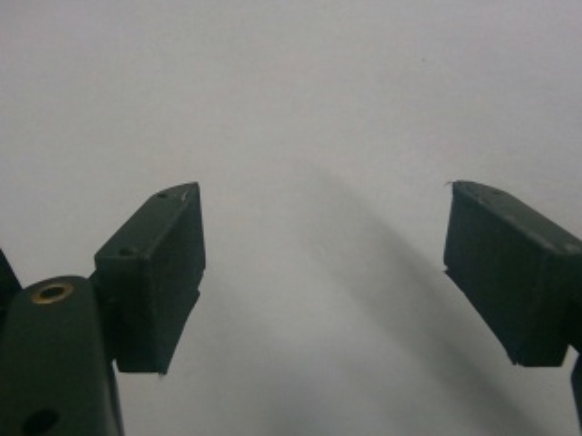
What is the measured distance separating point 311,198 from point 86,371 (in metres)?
0.110

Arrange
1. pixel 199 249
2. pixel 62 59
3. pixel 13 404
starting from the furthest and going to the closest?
pixel 62 59, pixel 199 249, pixel 13 404

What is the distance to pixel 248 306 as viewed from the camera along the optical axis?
0.482 feet

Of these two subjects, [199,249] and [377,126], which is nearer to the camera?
[199,249]

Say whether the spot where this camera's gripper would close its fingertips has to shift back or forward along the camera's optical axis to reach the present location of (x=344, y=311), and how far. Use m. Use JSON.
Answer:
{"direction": "forward", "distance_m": 0.024}

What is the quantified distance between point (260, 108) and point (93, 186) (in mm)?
90

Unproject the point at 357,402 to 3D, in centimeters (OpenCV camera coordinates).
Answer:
(2.1, 5.8, 12.4)

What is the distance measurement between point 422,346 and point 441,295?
0.017m

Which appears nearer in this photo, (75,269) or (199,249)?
(199,249)

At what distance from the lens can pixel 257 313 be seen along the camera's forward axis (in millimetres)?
145

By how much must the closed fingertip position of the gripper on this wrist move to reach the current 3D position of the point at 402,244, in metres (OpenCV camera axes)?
(0.029, 0.003, 0.026)

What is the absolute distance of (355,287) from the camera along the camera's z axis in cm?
13.8

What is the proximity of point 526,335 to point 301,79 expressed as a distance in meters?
0.142

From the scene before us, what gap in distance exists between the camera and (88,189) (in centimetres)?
19.4

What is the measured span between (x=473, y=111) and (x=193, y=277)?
12.0 centimetres

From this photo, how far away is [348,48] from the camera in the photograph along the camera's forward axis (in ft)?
0.585

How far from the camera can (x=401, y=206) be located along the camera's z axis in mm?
144

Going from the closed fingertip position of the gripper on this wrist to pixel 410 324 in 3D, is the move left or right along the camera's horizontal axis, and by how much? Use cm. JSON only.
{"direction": "right", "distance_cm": 2.8}

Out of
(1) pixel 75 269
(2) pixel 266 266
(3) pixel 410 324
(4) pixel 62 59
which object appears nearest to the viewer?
(3) pixel 410 324

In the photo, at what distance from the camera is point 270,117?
0.177 m

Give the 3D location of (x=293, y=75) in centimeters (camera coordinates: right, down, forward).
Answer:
(0.1, -6.6, 18.2)

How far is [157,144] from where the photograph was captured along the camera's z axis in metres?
0.192

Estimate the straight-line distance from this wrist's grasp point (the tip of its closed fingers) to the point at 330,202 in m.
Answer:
0.043

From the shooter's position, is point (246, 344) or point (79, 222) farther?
point (79, 222)

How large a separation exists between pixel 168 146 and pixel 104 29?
106 mm

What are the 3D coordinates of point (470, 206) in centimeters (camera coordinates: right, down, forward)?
(4.1, -0.3, 9.0)

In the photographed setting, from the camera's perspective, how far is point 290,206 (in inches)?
6.20
